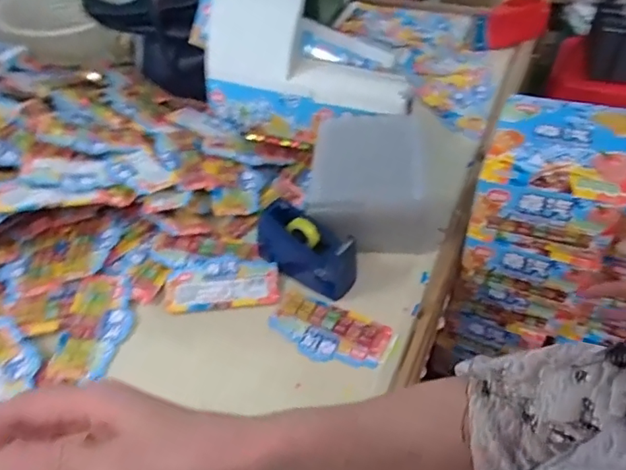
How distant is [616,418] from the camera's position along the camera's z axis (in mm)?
265

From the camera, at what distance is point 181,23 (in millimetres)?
888

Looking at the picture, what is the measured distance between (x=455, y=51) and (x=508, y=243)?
608mm

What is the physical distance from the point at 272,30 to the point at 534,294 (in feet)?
2.49

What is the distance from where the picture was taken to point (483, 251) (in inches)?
25.28

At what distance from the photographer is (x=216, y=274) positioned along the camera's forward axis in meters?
0.67

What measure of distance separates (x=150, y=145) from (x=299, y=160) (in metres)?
0.24

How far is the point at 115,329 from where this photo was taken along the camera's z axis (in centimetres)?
62.1

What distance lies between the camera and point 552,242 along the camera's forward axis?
59.0 centimetres

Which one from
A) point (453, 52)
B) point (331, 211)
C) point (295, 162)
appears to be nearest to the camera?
point (331, 211)

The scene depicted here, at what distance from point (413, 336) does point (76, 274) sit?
0.45 m

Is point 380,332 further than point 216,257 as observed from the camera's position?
No

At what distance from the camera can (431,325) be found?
23.48 inches

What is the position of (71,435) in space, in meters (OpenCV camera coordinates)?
(-0.120, 0.099, 0.244)

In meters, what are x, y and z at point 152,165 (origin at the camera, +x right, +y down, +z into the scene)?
(-0.243, -0.105, 0.758)

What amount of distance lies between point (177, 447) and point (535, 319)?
59.2cm

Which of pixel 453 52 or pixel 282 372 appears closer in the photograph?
pixel 282 372

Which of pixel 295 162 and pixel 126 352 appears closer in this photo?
pixel 126 352

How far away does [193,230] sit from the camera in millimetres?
721

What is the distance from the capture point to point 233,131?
0.87m

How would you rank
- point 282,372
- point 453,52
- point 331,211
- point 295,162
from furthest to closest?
point 453,52, point 295,162, point 331,211, point 282,372

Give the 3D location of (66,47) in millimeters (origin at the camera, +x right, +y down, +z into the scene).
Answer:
(-521, -396, 1062)

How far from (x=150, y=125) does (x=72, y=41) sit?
39.1cm
